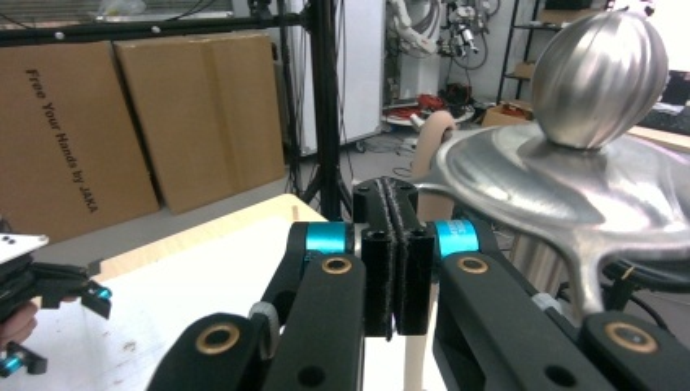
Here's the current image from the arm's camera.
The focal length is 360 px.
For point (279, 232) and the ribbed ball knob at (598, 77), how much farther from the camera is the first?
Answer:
It's 66 centimetres deeper.
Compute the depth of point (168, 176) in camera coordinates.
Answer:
It's 193 centimetres away.
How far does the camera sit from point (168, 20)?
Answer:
Somewhere near 114 centimetres.
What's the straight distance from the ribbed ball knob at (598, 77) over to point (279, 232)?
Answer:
My estimate is 70 centimetres.
